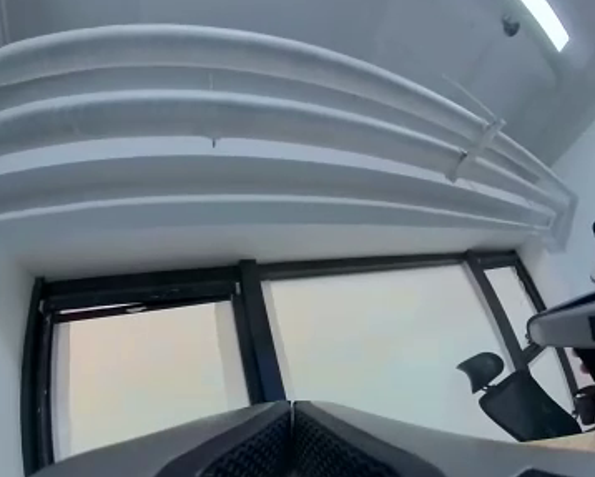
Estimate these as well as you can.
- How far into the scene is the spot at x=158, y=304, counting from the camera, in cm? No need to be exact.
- 87 cm
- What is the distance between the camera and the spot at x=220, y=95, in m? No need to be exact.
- 0.72 m
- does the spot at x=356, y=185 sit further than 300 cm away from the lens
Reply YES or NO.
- NO
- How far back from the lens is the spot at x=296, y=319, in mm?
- 1050 mm
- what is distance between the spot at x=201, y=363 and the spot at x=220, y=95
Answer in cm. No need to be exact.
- 92 cm
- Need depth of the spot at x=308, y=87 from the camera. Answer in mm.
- 785 mm
